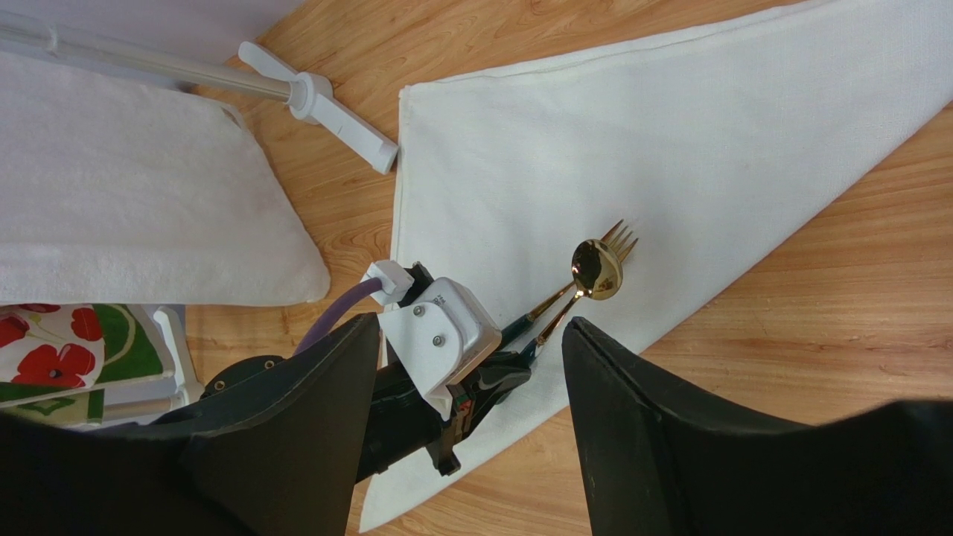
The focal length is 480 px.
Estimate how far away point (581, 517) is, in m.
0.370
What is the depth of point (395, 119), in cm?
51.4
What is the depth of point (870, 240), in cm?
26.6
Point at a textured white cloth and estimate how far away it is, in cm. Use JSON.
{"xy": [700, 131], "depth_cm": 32.3}
